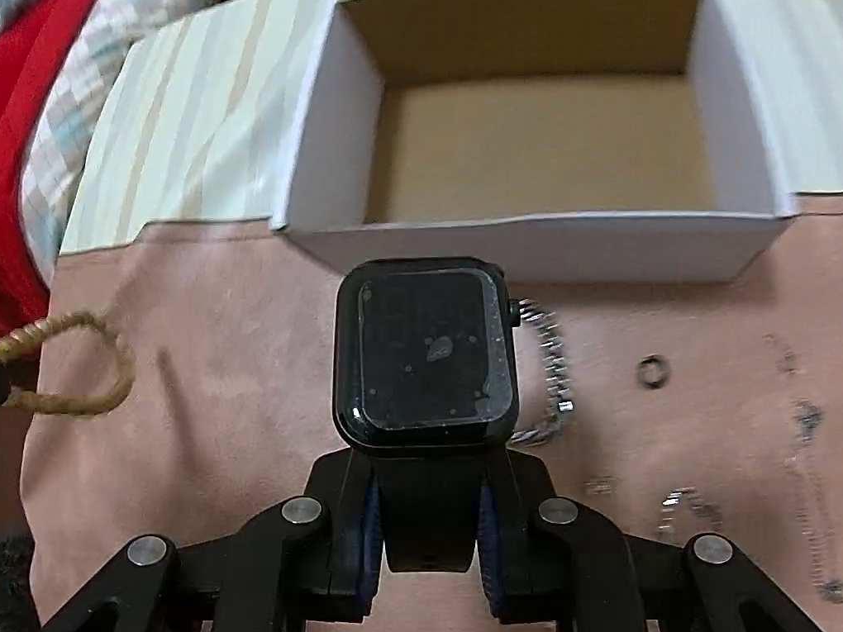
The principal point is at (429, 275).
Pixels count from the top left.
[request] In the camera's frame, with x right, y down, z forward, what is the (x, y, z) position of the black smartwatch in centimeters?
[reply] (-0.1, 1.8, 7.7)
